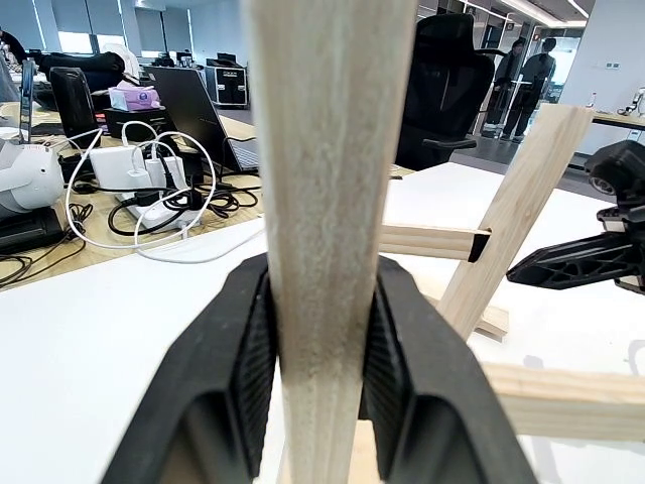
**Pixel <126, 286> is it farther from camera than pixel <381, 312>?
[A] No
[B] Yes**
[B] Yes

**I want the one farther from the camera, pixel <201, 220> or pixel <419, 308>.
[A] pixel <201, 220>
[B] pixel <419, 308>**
[A] pixel <201, 220>

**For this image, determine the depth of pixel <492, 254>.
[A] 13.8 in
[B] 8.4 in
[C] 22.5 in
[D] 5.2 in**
[B] 8.4 in

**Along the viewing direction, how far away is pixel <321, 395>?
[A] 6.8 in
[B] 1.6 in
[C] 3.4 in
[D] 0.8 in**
[C] 3.4 in

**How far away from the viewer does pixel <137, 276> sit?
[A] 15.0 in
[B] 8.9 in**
[A] 15.0 in

